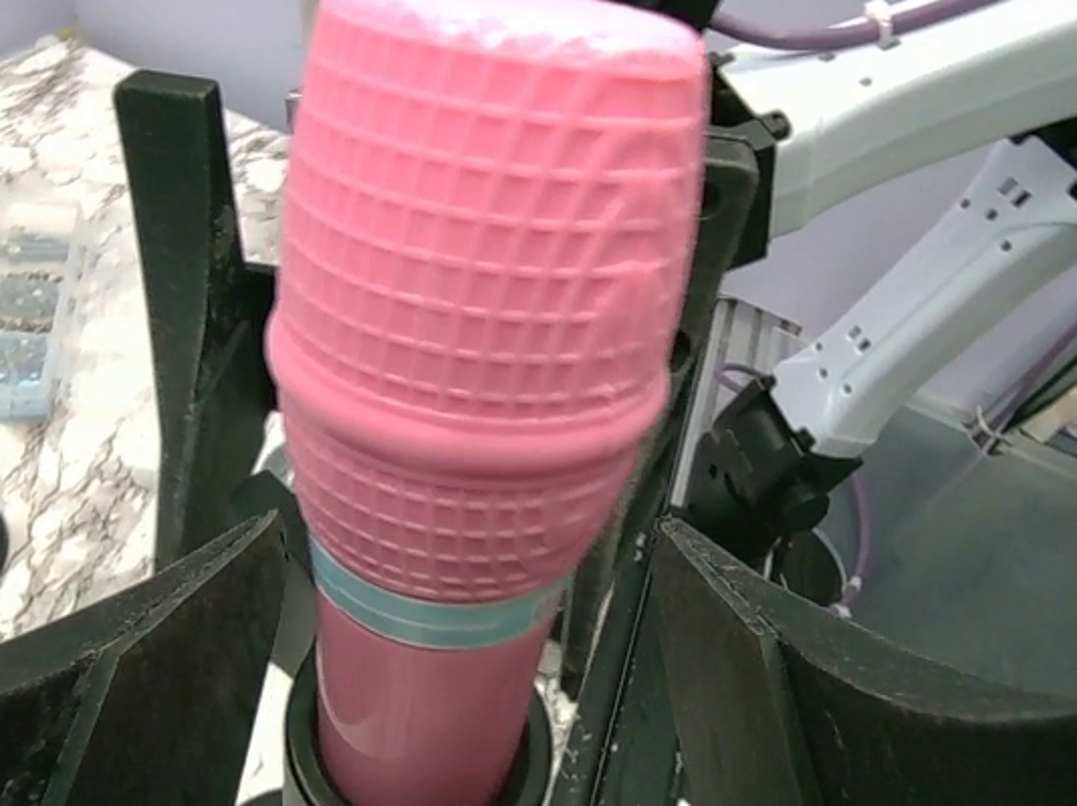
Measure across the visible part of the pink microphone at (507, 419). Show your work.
Physical span ≈ 4.2 cm
Endpoints: (277, 381), (639, 442)
Apparent span = √((639 - 277)² + (442 - 381)²) = 367 px
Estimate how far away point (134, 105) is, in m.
0.16
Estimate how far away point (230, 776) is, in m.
0.12
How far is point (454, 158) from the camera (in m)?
0.07
